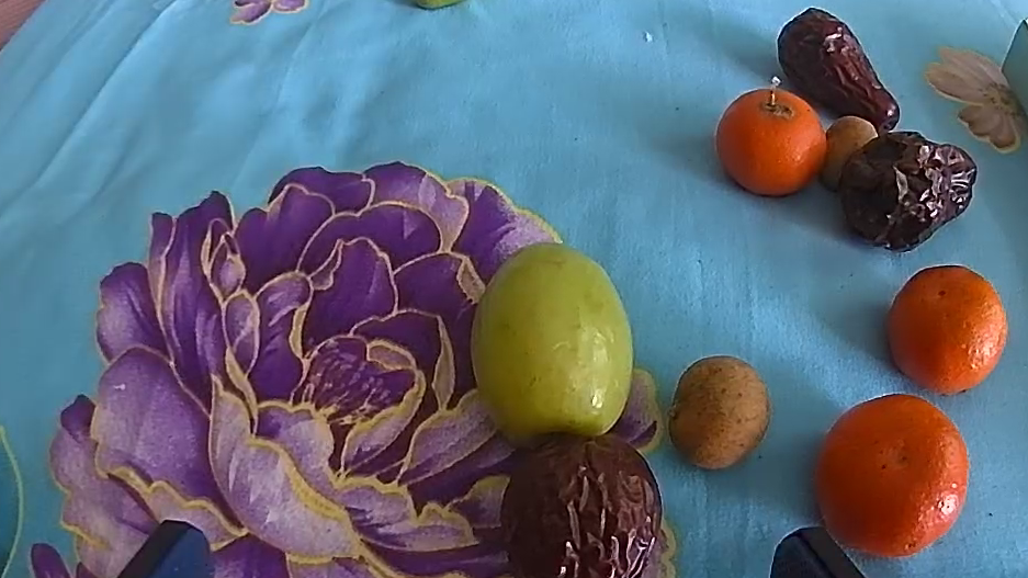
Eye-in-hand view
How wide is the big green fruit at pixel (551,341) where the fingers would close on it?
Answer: 3.7 cm
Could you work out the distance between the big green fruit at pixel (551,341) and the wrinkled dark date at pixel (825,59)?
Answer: 16.0 cm
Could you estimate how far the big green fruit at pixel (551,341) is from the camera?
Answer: 15.0 cm
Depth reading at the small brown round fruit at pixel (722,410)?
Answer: 14.6 cm
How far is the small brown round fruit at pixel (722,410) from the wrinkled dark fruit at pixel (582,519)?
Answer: 4.2 cm
